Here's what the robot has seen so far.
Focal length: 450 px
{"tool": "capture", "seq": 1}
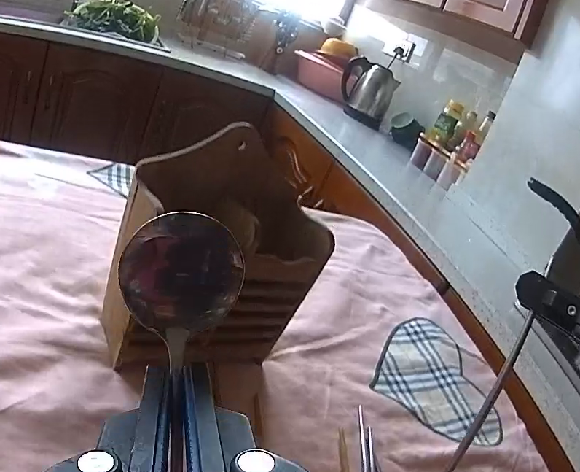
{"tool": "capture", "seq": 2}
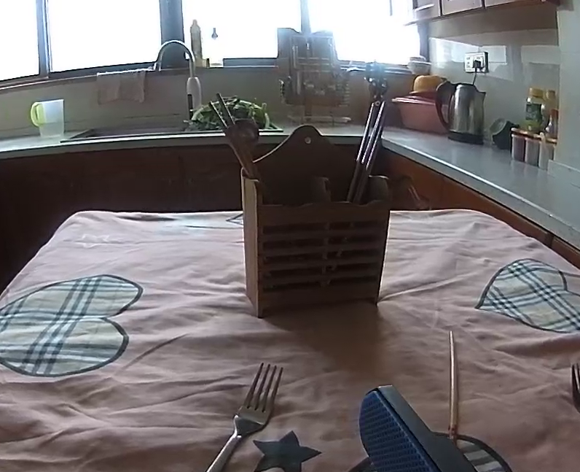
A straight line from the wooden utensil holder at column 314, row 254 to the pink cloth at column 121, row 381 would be 22.4 cm long.
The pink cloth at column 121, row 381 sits 32.5 cm from the camera.
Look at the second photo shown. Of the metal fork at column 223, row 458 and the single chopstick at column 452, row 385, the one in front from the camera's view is the metal fork.
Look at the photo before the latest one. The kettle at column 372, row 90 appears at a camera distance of 154.1 cm.
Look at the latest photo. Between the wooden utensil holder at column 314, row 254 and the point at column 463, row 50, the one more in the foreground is the wooden utensil holder at column 314, row 254.
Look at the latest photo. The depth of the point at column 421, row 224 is 76.7 cm.
